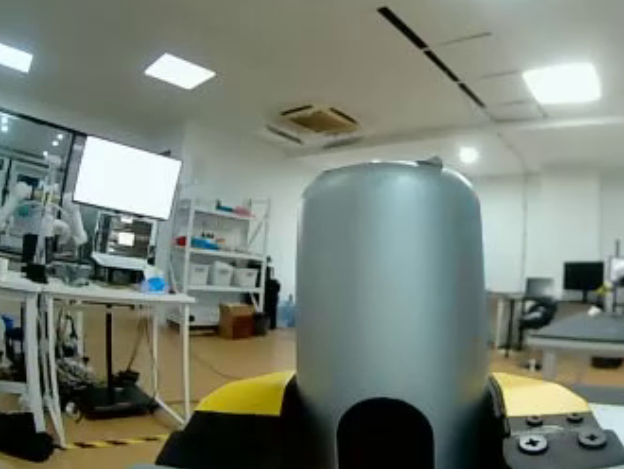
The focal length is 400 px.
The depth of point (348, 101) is 382.9 centimetres.
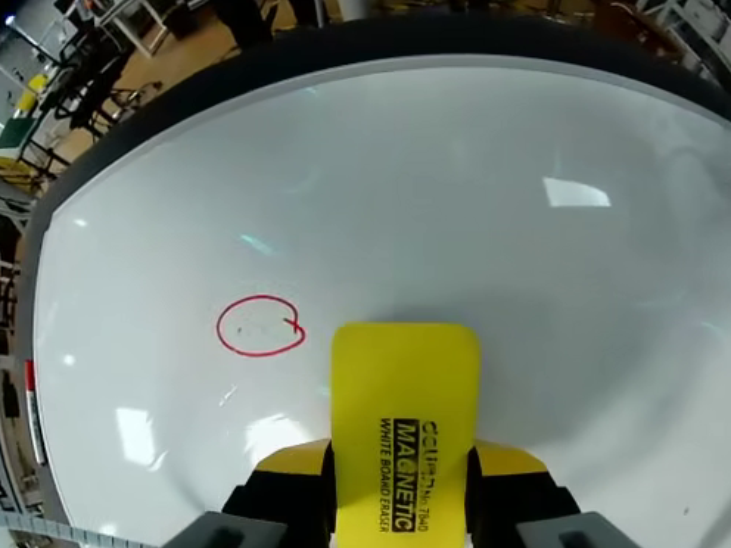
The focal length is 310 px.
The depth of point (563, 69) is 14.3 centimetres.
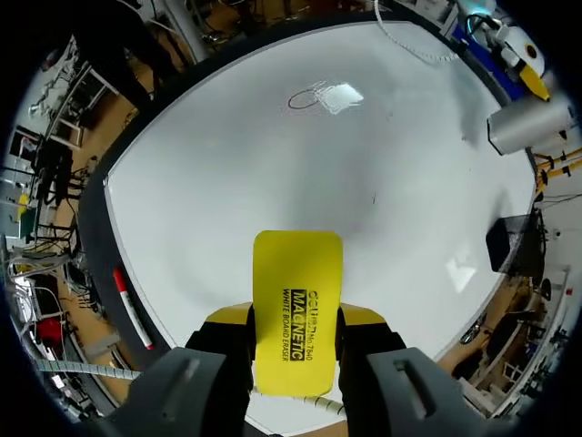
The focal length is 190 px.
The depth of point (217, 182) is 21.0 centimetres.
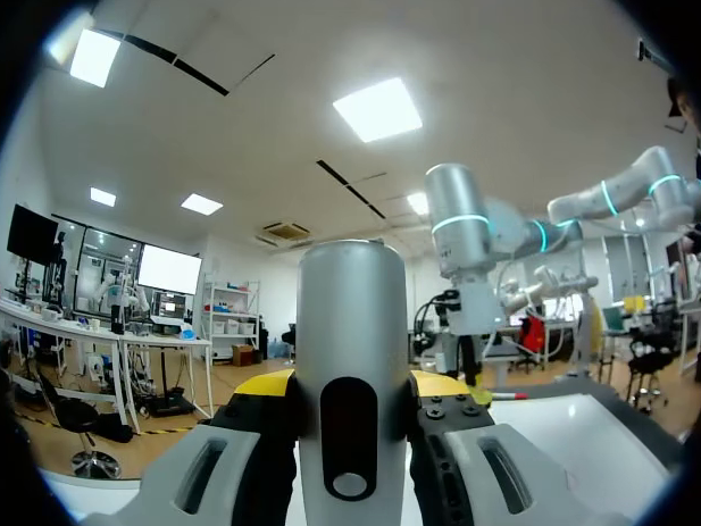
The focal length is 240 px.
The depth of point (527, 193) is 264.2 centimetres.
